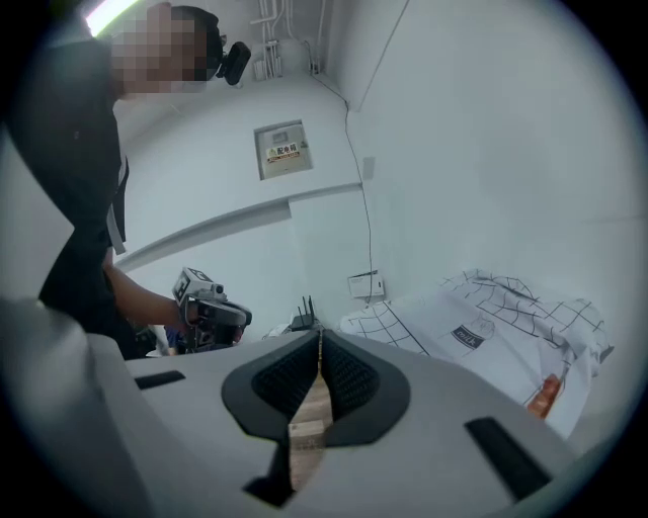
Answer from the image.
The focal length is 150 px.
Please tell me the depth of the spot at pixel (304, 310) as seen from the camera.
~140.5 cm
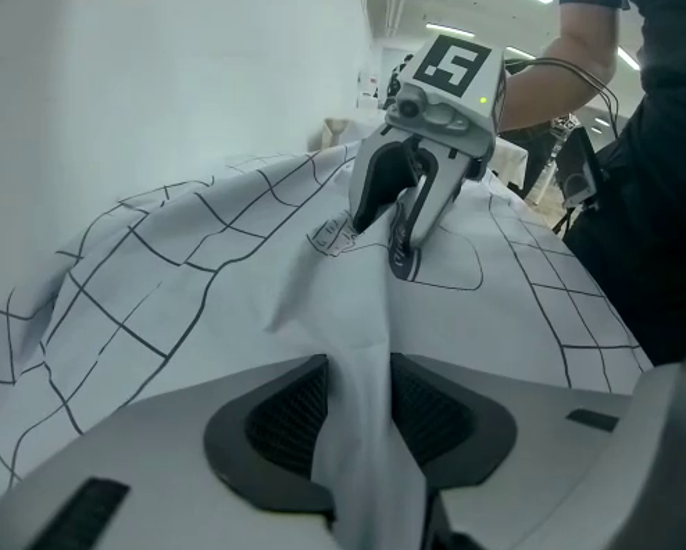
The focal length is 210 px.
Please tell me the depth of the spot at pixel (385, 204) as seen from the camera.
~21.4 cm
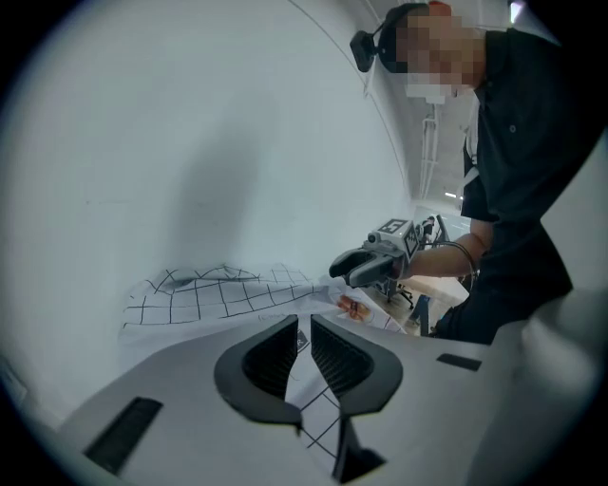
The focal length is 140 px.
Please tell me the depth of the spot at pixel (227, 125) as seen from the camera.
~34.5 cm
